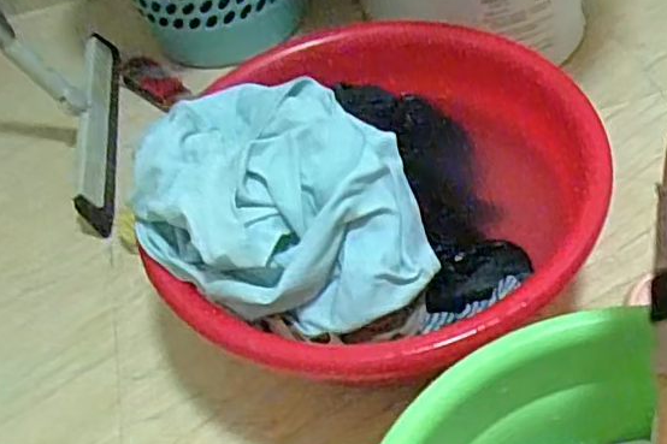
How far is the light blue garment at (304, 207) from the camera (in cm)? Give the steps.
Opposite edges: (131, 213), (420, 213)
Real size ≈ 21.4 cm
Apparent size = 420 - 131 = 289 px
Focal length ≈ 740 px
Distance = focal length · real size / apparent size = 740 · 21.4 / 289 = 54.8 cm
